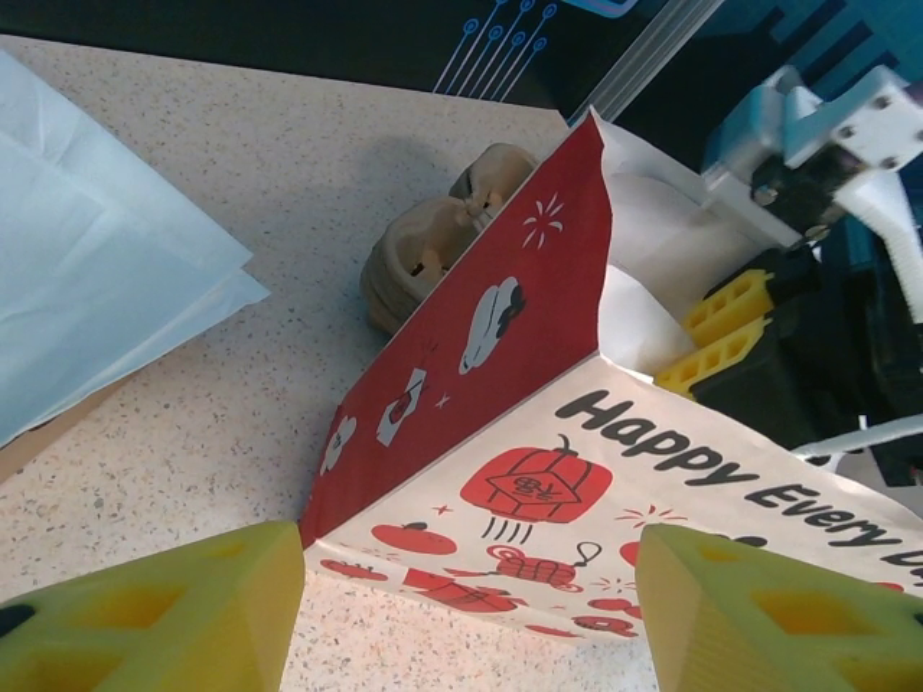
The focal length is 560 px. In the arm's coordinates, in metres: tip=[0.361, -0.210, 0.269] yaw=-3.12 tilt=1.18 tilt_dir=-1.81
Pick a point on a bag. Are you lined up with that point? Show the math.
Bag: pixel (505, 453)
Spot straight below the gripper: (195, 681)
Error right in the image ≈ 0.044 m
Error up in the image ≈ 0.050 m
Image right, in the arm's axes = (cos(yaw), sin(yaw)) = (cos(-3.12), sin(-3.12)) = (-1.000, -0.022)
Image up, in the arm's axes = (-sin(yaw), cos(yaw)) = (0.022, -1.000)
Move = error right * image right + error up * image up = 0.044 * (-1.000, -0.022) + 0.050 * (0.022, -1.000) = (-0.043, -0.051) m
New position = tip + move = (0.361, -0.210) + (-0.043, -0.051) = (0.318, -0.261) m
Distance to move = sqrt((-0.043)^2 + (-0.051)^2) = 0.067 m
Lined up (within 0.02 m)? 0.067 >= 0.02, so no
